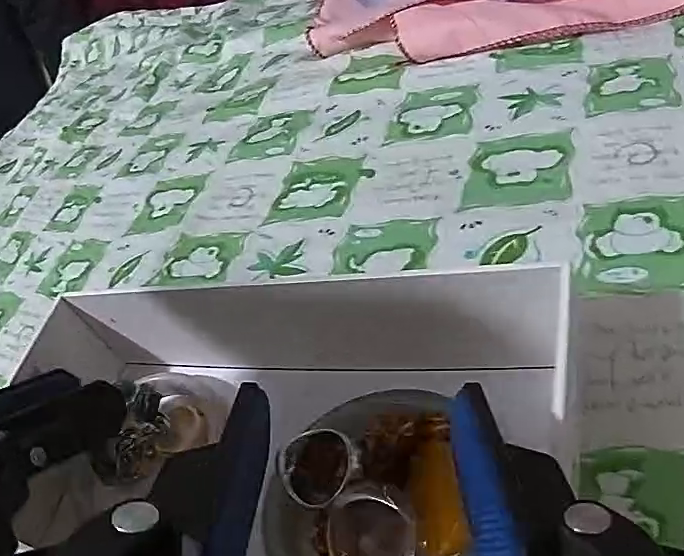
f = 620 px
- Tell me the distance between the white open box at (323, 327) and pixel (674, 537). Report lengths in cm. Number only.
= 11.5
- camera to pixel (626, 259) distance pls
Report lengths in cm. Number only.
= 18.6
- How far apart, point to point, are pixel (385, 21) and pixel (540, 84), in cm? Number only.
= 11.7
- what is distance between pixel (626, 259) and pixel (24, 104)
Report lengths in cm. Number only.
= 94.0
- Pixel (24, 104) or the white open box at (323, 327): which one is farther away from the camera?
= pixel (24, 104)
